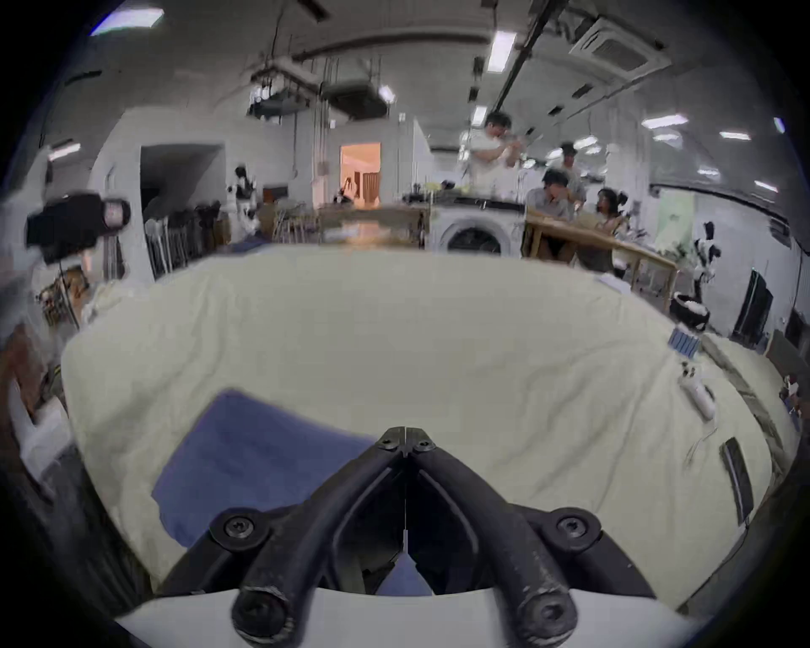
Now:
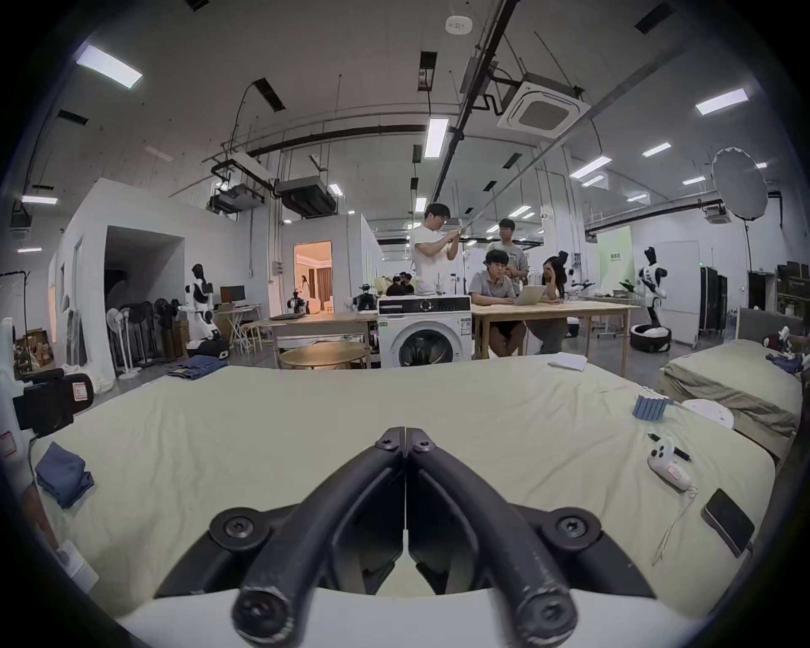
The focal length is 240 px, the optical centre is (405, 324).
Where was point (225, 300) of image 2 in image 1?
[268, 200]
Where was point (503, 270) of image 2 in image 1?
[560, 191]
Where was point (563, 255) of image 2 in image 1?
[623, 196]
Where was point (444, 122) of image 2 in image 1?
[511, 38]
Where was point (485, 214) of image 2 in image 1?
[547, 137]
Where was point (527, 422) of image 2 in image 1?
[571, 309]
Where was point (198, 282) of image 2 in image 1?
[240, 182]
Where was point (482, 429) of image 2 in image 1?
[530, 303]
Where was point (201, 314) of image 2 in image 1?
[243, 212]
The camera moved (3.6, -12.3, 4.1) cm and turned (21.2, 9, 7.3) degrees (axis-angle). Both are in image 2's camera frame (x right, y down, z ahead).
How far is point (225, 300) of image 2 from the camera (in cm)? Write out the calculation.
Match in image 1: (268, 200)
Lens distortion: too large to triangulate
Depth ≈ 426.2 cm
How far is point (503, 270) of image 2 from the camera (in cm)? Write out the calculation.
Match in image 1: (560, 191)
Lens distortion: too large to triangulate
Depth ≈ 214.6 cm
